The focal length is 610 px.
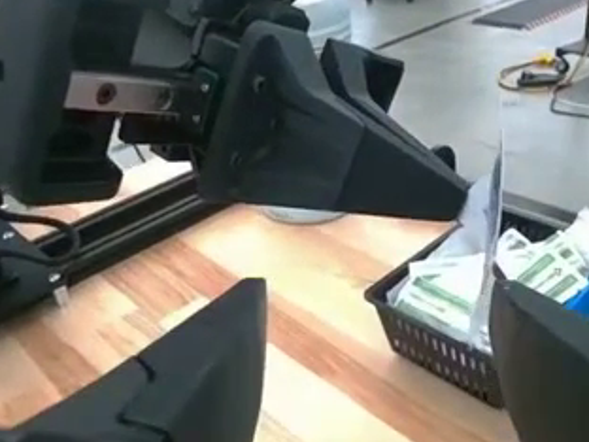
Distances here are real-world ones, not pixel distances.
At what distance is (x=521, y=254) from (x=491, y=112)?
281.3 centimetres

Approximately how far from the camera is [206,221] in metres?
0.623

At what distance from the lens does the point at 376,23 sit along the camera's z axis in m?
4.656

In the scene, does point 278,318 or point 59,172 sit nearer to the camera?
point 59,172

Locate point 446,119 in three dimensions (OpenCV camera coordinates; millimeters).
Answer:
(758, -504, 2999)

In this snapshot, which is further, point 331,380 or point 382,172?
point 331,380

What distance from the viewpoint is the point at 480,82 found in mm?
3399

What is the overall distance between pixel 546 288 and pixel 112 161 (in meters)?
0.295

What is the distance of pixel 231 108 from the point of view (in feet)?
0.600

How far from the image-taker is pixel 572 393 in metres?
0.077

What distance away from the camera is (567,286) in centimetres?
37.7

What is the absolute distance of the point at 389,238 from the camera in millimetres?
561

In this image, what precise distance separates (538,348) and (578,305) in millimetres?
321

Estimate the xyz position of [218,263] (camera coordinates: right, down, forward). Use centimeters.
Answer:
(-6.8, 3.8, 55.6)

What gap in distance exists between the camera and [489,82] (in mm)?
3378

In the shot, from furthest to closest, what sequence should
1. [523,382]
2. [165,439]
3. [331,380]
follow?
1. [331,380]
2. [523,382]
3. [165,439]

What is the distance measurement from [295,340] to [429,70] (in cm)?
350.0

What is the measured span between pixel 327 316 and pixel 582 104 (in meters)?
2.940

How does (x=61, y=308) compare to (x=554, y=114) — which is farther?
(x=554, y=114)

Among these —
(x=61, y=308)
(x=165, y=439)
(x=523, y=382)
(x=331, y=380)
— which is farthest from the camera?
(x=61, y=308)

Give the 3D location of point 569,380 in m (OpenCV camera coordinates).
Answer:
(0.035, 0.020, 0.078)

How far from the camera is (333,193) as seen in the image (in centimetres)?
18.2
